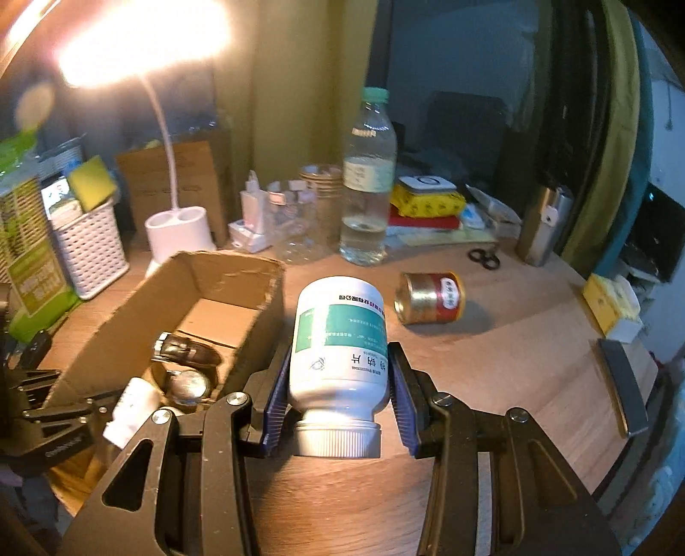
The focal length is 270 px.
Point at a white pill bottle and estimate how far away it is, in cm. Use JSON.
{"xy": [338, 362], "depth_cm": 9.2}
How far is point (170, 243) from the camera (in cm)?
30.3
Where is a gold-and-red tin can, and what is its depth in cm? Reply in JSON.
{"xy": [424, 298], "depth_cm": 25.0}
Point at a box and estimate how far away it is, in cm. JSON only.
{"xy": [224, 300], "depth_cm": 27.8}
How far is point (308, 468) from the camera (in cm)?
15.6
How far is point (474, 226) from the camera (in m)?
0.472
